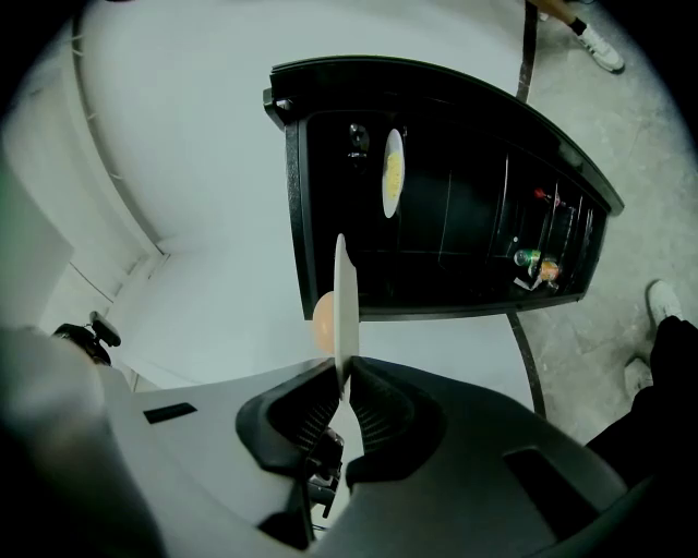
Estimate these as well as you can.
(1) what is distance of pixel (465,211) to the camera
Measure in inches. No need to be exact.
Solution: 20 inches
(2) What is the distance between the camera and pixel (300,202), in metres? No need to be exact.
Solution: 0.24 metres
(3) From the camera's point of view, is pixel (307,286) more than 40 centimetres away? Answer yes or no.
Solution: no
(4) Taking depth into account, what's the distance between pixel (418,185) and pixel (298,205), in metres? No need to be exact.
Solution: 0.44 metres
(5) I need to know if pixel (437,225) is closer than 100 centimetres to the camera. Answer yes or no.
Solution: yes
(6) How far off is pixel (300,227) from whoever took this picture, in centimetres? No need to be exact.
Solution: 25 centimetres
